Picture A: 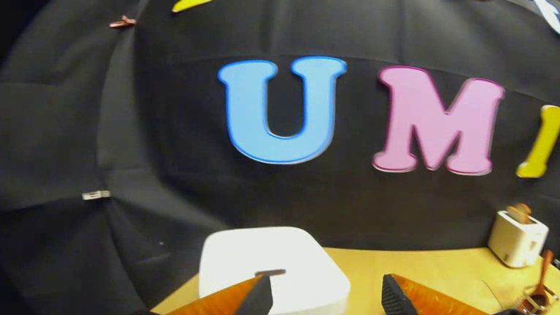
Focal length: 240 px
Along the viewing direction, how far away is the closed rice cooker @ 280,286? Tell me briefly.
The depth is 11.3 inches.
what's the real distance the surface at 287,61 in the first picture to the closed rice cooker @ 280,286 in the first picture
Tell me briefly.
21.6 inches or so.
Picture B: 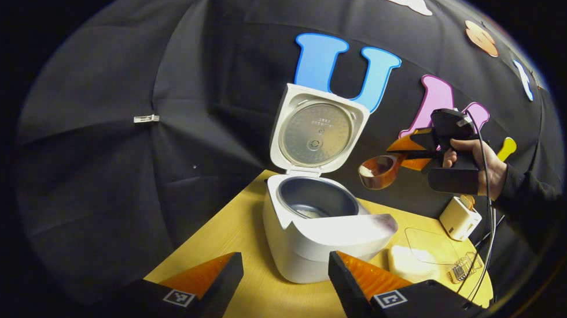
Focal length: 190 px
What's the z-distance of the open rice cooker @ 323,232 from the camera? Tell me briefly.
It's about 9.6 inches away.
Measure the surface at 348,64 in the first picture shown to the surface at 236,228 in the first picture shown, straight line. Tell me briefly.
Best guess: 26.0 inches.
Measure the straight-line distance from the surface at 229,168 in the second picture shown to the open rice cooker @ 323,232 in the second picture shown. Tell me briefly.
Close to 24.9 inches.
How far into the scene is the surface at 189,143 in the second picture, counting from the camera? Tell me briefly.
It's about 26.0 inches away.
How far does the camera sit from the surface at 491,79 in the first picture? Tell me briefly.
About 15.5 inches.
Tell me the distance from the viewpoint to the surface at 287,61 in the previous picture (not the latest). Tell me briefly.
21.8 inches from the camera.
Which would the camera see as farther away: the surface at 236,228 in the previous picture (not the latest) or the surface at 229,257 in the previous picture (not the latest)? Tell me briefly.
The surface at 236,228 in the previous picture (not the latest) is the more distant one.
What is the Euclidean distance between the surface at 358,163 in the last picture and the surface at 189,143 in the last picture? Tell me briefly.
approx 25.8 inches
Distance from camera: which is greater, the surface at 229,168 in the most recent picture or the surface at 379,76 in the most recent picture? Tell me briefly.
That's the surface at 229,168 in the most recent picture.
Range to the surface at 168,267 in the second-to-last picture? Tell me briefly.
The surface at 168,267 in the second-to-last picture sits about 29.4 inches away.
